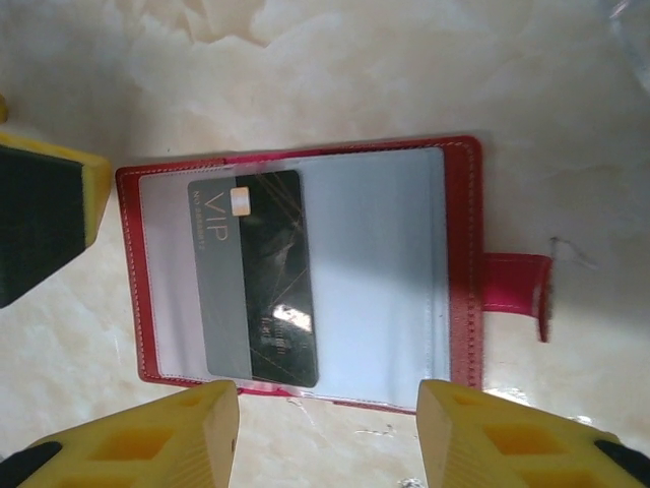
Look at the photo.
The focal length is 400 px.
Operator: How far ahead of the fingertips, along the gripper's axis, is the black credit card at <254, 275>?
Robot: 3.2 inches
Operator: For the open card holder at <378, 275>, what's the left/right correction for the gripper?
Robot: 0.8 inches right
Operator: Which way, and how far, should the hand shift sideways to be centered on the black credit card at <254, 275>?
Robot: 1.2 inches left
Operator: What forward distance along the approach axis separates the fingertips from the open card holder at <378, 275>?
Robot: 2.7 inches
